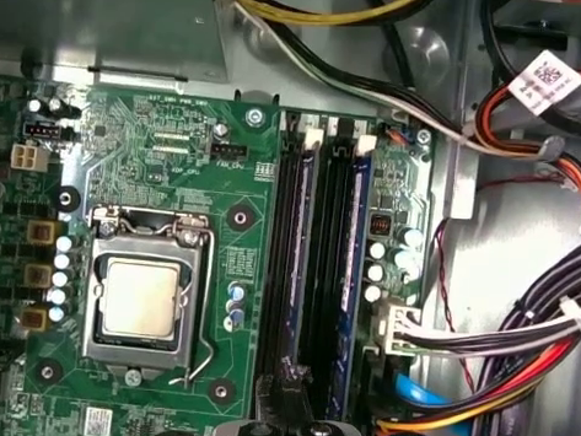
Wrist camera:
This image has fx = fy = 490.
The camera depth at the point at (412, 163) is 0.21 metres.
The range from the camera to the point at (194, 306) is 0.20 metres.
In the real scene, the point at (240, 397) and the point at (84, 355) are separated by 0.07 metres, point to point.
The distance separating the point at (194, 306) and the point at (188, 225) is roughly 0.03 metres.
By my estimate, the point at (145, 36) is 0.16 metres from the camera.
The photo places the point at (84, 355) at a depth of 0.20 metres.
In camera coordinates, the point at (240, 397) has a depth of 0.21 metres.
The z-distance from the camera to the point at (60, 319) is 0.20 metres.
